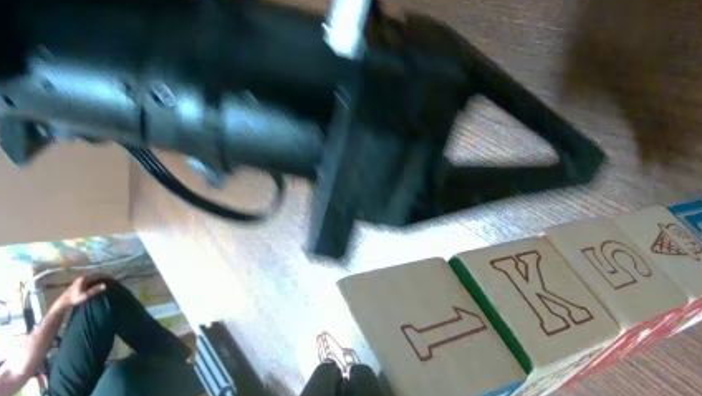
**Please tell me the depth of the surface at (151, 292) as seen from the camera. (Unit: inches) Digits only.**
91.9

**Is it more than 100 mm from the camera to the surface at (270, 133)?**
yes

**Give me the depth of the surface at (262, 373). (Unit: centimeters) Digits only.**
48.5

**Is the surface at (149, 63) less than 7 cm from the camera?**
no

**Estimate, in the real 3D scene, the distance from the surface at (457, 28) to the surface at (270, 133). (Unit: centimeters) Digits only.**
14.7

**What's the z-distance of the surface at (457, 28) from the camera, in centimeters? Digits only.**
26.4

